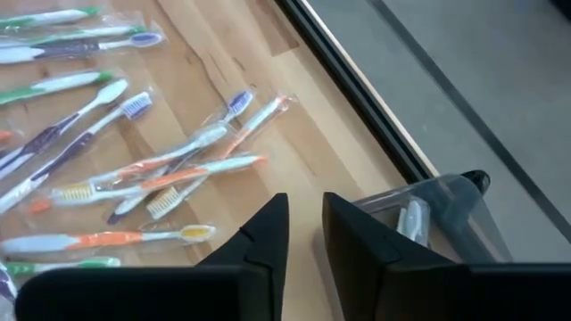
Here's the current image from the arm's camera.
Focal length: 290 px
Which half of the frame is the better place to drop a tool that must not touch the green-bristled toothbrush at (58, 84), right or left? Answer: right
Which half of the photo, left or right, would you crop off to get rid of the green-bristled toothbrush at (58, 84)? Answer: left
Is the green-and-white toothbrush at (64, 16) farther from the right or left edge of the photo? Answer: right
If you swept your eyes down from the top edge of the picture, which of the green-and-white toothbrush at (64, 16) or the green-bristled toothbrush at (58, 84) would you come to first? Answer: the green-and-white toothbrush
